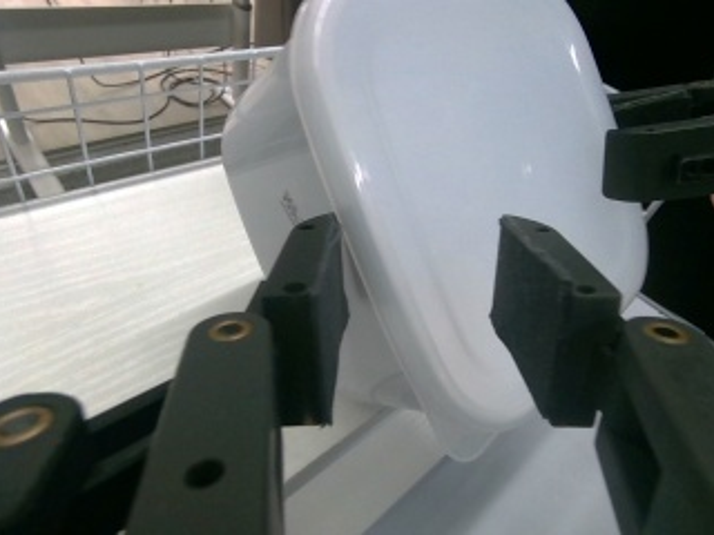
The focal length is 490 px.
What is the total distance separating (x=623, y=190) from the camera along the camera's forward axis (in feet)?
0.465

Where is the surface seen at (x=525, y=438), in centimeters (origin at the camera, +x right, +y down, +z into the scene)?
(13.9, 14.1, 38.9)

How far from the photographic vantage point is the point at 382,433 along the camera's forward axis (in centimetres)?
35.5

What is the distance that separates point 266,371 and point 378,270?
8.1 cm

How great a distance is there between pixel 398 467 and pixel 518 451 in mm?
109

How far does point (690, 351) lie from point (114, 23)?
62.19 inches

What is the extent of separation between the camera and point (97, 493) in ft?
0.212

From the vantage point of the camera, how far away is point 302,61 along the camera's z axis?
5.76 inches

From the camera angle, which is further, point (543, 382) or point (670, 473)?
point (543, 382)

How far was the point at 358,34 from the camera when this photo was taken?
0.164m

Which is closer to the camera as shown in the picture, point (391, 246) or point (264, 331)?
point (264, 331)

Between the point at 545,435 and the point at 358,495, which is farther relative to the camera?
the point at 545,435

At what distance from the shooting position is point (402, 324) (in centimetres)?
14.8

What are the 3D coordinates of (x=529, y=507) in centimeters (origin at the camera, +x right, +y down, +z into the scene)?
(12.8, 17.8, 34.9)

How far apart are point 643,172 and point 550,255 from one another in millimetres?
66

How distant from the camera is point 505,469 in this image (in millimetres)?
367

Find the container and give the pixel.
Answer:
[451, 146]

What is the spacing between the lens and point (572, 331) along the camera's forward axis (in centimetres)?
8.0
